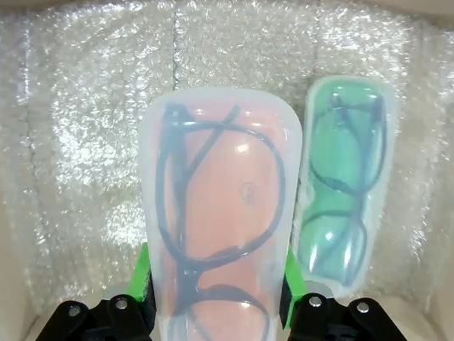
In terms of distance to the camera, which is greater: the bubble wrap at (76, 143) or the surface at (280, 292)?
The bubble wrap at (76, 143).
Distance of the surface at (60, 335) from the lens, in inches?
3.0 in.
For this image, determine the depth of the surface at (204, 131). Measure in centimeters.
10.6 cm.
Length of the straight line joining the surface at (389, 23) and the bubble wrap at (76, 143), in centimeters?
23.7 cm.
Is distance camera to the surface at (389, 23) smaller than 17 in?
Yes.
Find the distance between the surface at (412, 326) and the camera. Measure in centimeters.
19.8 cm.
